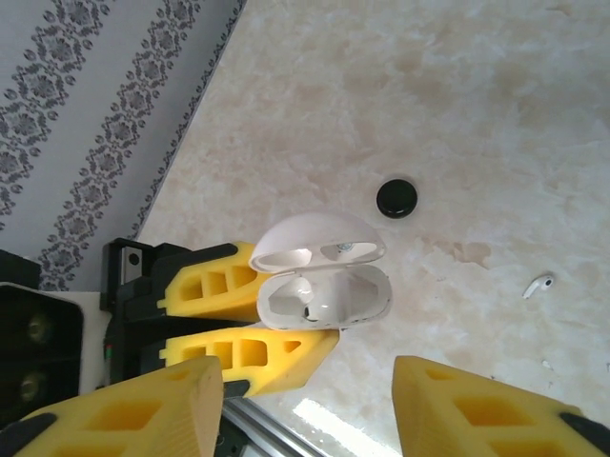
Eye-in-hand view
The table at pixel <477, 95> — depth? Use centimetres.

approximately 45.7 centimetres

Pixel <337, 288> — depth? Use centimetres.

approximately 12.9 centimetres

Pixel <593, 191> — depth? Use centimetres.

approximately 38.0 centimetres

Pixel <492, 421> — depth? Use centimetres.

approximately 7.1 centimetres

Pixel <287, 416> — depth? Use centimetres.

approximately 46.2 centimetres

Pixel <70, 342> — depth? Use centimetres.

approximately 15.1 centimetres

